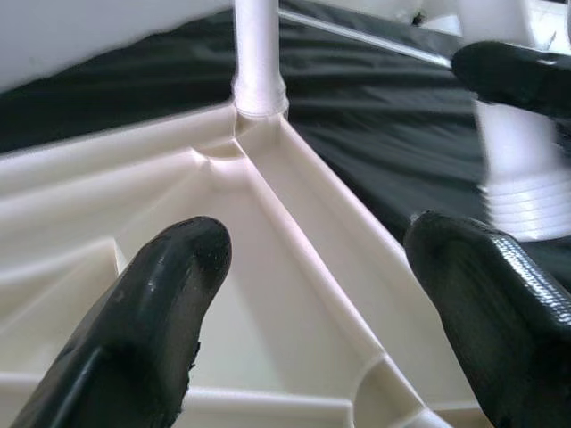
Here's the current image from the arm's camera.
Input: Which is closer to the camera if you compare the spot at pixel [373, 220] and the spot at pixel [252, 138]?
Output: spot at pixel [373, 220]
Input: Does the spot at pixel [268, 107] fall at a range of less than 20 cm from the camera? Answer yes or no.
Output: no
Input: depth check: the spot at pixel [251, 76] beyond the spot at pixel [172, 293]? Answer yes or no.
Output: yes
Input: What distance separates the spot at pixel [312, 210] from the camera? Report lengths in cm. Number only.
Output: 29.4
Input: Depth reading at the spot at pixel [171, 160]? Report lengths in cm. Number only.
Output: 30.9
